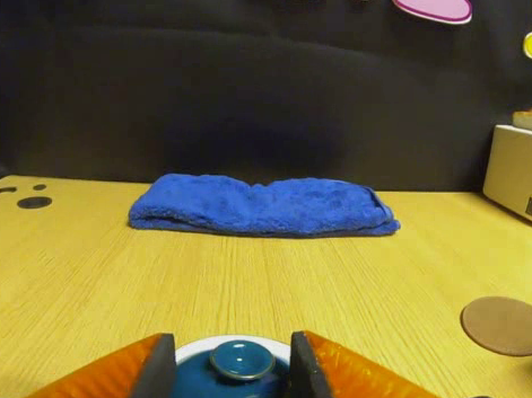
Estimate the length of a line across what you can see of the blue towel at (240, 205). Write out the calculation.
Physical size ≈ 32.4 cm
Edges: (136, 202), (390, 210)
Size in the image = √((390 - 136)² + (210 - 202)²) = 254 px
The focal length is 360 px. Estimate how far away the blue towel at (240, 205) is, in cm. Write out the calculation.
Distance from the camera = focal length · physical size / size in the image = 360 · 32.4 / 254 = 45.9 cm
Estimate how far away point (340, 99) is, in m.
0.502
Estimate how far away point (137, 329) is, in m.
0.230
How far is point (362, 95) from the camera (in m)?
0.499
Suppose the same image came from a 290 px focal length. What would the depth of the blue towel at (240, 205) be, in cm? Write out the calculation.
Distance from the camera = focal length · physical size / size in the image = 290 · 32.4 / 254 = 37.0 cm
